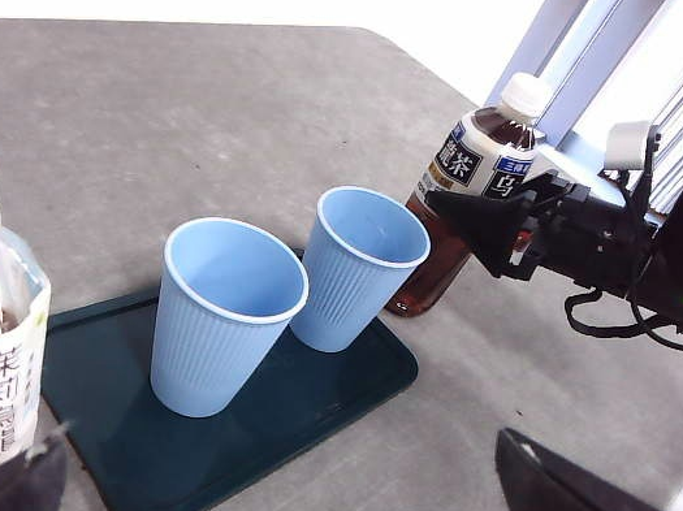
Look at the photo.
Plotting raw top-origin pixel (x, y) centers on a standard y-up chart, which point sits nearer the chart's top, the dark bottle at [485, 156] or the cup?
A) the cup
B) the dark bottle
A
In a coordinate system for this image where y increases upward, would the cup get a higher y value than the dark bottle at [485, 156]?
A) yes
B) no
B
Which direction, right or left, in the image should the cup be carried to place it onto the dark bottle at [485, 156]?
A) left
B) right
B
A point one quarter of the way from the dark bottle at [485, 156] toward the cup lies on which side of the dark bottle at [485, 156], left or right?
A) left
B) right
A
